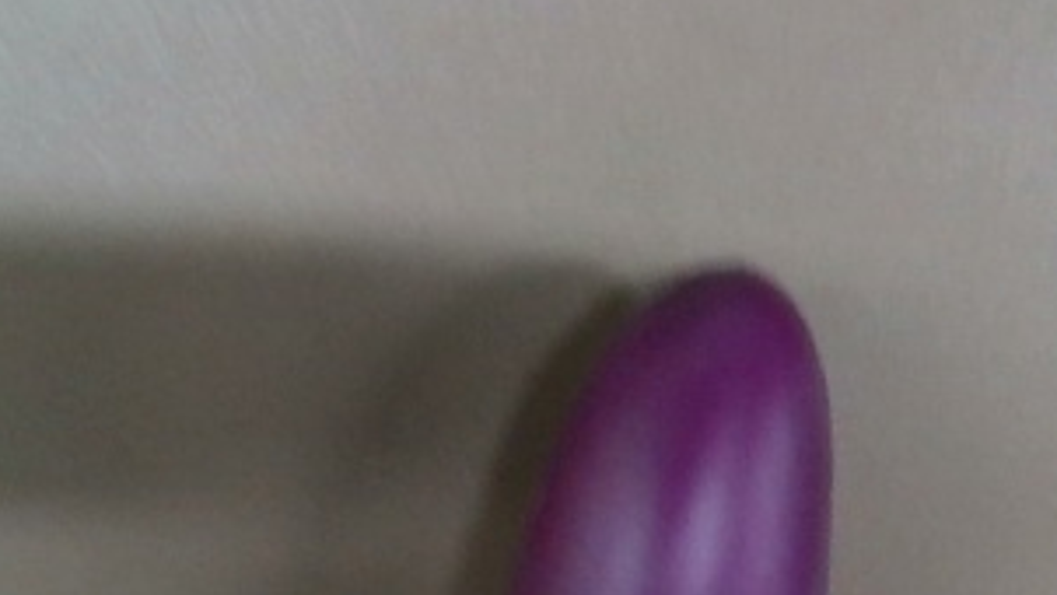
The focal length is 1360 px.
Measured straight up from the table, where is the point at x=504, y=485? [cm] 0.0
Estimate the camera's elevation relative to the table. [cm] 16.4
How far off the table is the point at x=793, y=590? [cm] 2.8
